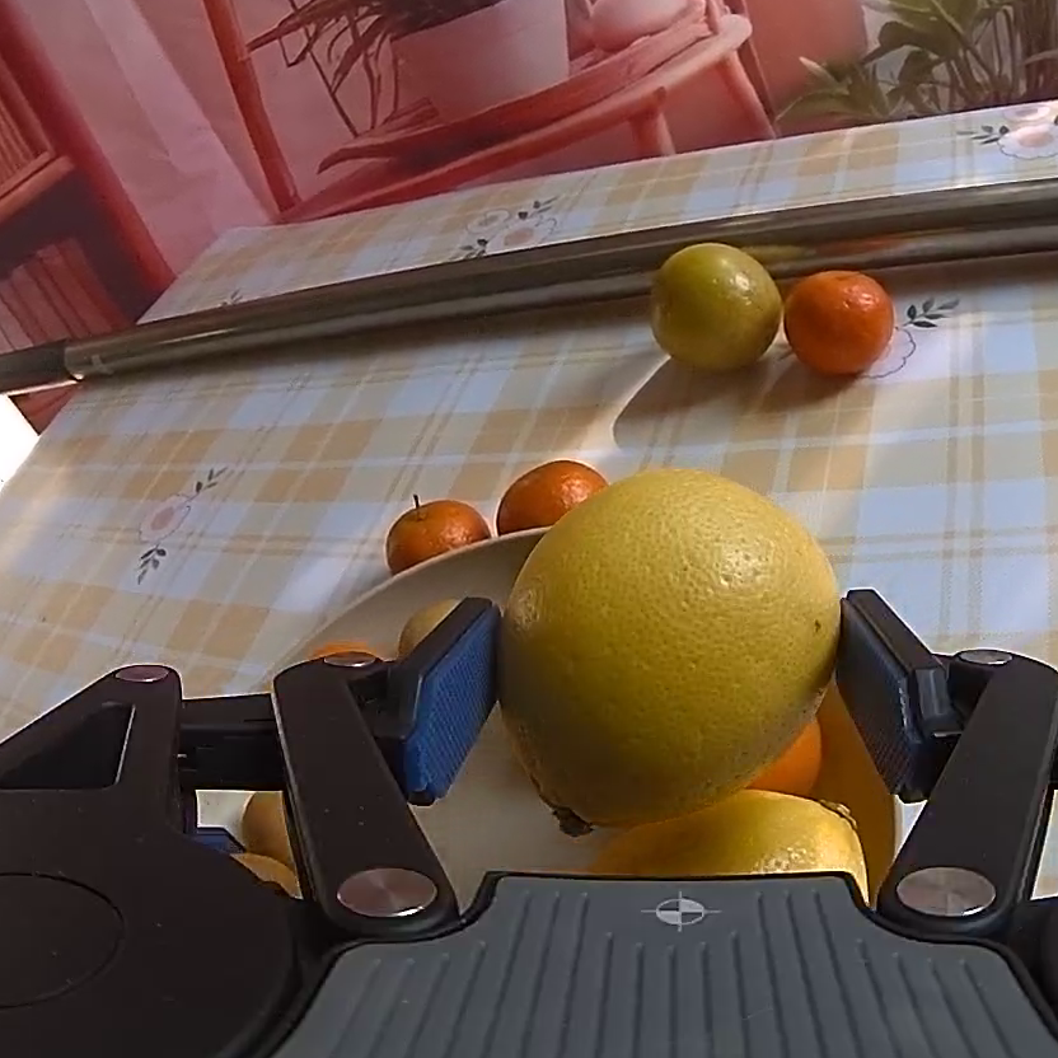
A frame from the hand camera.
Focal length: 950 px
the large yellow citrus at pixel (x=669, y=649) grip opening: 5.0cm
